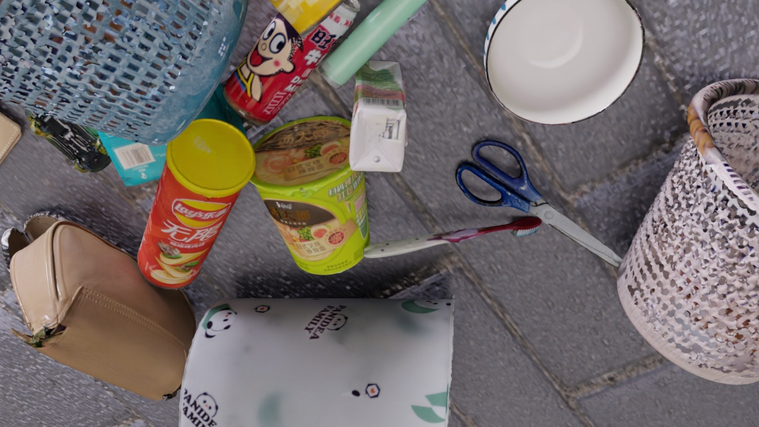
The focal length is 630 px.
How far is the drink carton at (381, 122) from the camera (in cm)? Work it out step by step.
Edge pixels: (381, 61), (376, 171)
Real size across the view: about 9.2 cm
Apparent size = sqrt((381 - 376)^2 + (171 - 61)^2) = 110 px
Distance = focal length * real size / apparent size = 630 * 9.2 / 110 = 52.7 cm
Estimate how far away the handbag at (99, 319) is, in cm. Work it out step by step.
Edge pixels: (2, 246), (191, 341)
Real size across the view: about 21.6 cm
Apparent size = sqrt((191 - 2)^2 + (341 - 246)^2) = 212 px
Distance = focal length * real size / apparent size = 630 * 21.6 / 212 = 64.2 cm
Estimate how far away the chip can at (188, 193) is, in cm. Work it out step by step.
Edge pixels: (229, 124), (145, 278)
Real size across the view: about 16.4 cm
Apparent size = sqrt((229 - 145)^2 + (278 - 124)^2) = 175 px
Distance = focal length * real size / apparent size = 630 * 16.4 / 175 = 59.0 cm
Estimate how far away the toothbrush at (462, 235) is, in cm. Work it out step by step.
Edge pixels: (363, 253), (541, 221)
Real size across the view: about 17.6 cm
Apparent size = sqrt((541 - 363)^2 + (253 - 221)^2) = 181 px
Distance = focal length * real size / apparent size = 630 * 17.6 / 181 = 61.3 cm
